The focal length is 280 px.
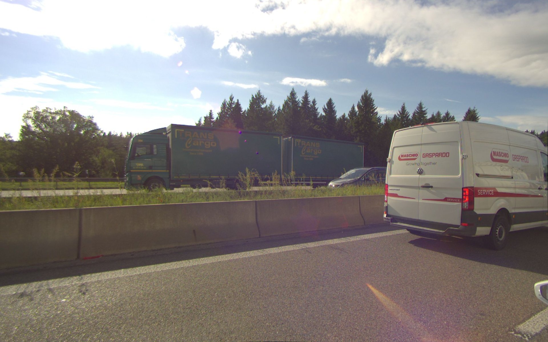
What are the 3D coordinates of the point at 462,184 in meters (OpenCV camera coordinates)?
(3.38, 0.20, 5.10)

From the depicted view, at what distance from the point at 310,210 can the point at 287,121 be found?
6778cm

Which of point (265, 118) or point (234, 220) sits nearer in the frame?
point (234, 220)

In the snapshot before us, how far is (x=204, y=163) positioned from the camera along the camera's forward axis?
1768 centimetres

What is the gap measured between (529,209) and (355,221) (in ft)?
13.0

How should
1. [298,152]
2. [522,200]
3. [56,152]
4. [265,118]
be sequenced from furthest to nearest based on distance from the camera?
[265,118] > [56,152] > [298,152] > [522,200]

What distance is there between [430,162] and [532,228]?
5.47 meters

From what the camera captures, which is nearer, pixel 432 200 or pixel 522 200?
pixel 432 200

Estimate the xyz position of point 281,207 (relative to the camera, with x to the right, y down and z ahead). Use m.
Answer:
(0.14, 0.83, 7.16)

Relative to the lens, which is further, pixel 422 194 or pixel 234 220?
pixel 234 220

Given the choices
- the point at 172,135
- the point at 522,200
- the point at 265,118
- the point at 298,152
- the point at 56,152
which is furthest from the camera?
the point at 265,118

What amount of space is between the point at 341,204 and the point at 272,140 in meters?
12.7

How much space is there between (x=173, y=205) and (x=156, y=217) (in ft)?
1.24

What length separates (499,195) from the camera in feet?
18.9

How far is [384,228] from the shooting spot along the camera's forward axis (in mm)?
5761

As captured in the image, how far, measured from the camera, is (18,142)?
49.1 meters

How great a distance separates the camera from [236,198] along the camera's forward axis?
7.48 metres

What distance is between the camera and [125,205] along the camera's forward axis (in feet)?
17.8

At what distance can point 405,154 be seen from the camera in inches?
220

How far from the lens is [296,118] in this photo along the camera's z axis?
7447cm

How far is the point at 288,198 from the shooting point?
287 inches

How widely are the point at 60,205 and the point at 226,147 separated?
13031 mm

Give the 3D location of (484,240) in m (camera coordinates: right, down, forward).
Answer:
(4.07, 1.27, 5.48)
